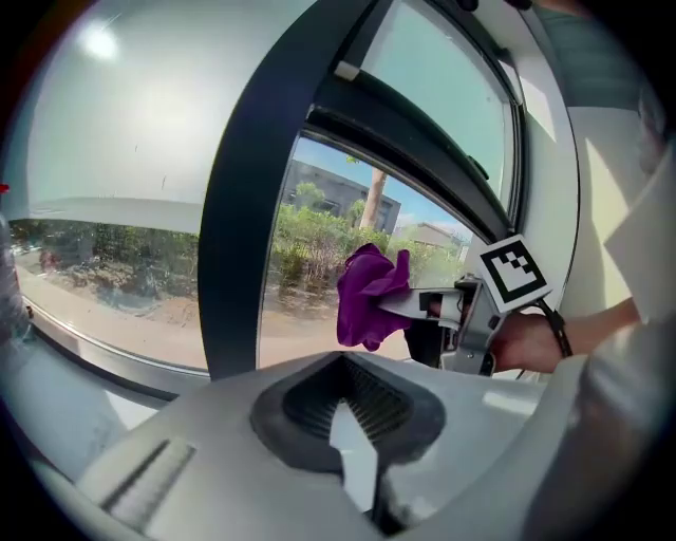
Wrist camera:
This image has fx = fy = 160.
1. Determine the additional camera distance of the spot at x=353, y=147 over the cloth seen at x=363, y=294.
9.2 centimetres.
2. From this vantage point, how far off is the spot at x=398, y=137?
23.4 centimetres.
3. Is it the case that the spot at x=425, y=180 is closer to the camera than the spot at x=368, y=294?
No.
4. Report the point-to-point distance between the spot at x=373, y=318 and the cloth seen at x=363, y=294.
3.3 centimetres.
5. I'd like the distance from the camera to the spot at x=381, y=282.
18.5 centimetres.
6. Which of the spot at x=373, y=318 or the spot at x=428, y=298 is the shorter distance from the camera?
The spot at x=428, y=298.
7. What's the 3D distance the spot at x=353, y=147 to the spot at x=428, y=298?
31.4 centimetres.
